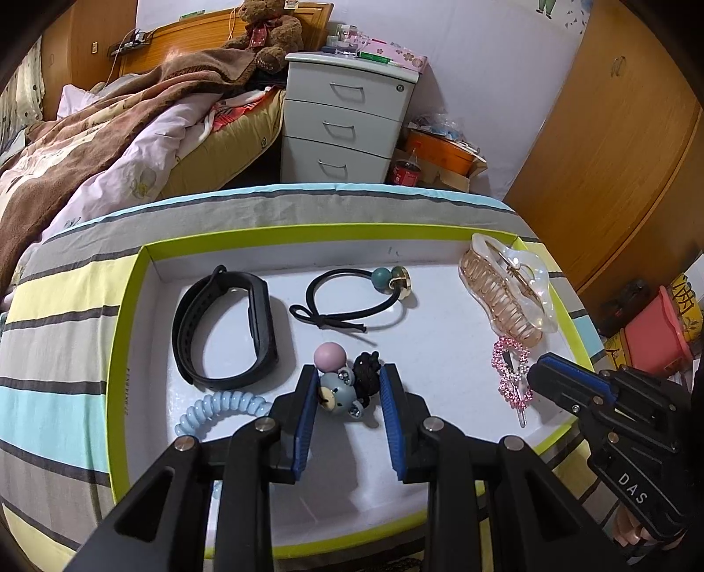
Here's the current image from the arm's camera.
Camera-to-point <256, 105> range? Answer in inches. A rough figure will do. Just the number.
25
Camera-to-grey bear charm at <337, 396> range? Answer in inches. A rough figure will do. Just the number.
4
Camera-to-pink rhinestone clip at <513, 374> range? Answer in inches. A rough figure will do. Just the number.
6
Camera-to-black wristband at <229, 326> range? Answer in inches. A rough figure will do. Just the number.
5
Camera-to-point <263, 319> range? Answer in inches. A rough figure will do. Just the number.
5
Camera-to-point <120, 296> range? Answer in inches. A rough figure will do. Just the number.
5
